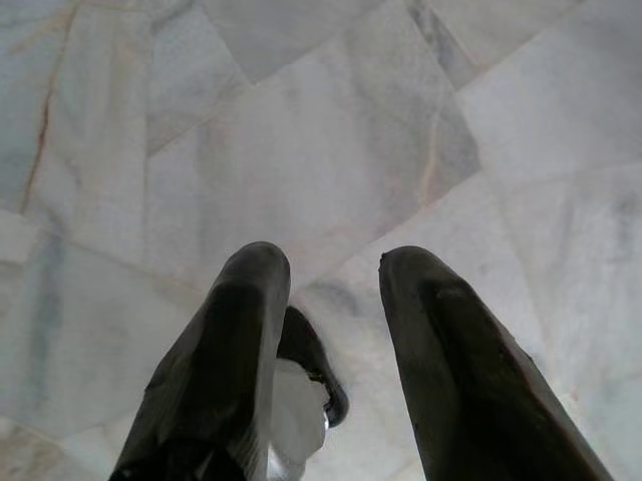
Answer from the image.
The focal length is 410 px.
Which is further off, the point at 131,62 or the point at 249,258?

the point at 131,62

Give the 3D distance separating the point at 423,186 and the point at 249,258. Spell it out.

six hundred ten millimetres

The point at 202,252 — depth? Spell it out.

six hundred eighty millimetres

What is the depth value of the point at 352,92? Spell it out.

six hundred seventy-six millimetres

What is the depth value of the point at 486,205? Spell it out.

six hundred forty-nine millimetres

Say the depth of the point at 91,166. Spell it out.

seven hundred three millimetres

